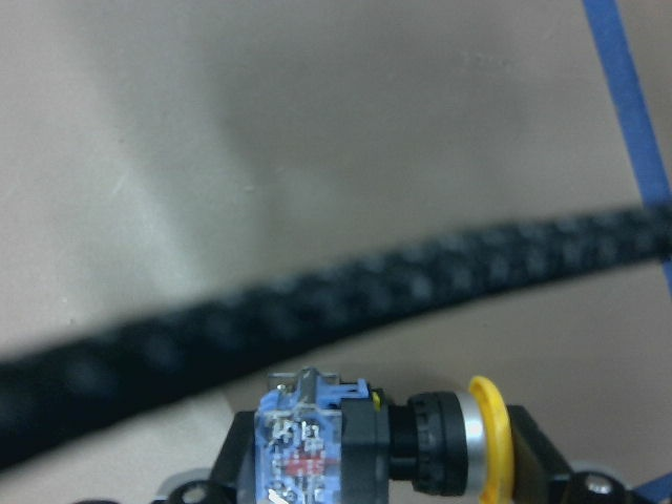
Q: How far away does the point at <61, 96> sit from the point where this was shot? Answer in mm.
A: 139 mm.
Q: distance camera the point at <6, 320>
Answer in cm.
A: Roughly 14.9 cm from the viewpoint.
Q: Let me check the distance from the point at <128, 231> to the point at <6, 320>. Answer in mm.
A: I get 47 mm.
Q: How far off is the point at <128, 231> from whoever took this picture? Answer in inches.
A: Roughly 5.8 in from the viewpoint.
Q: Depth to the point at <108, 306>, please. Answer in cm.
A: Estimated at 15.1 cm.
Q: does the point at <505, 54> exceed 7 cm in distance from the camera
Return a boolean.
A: True
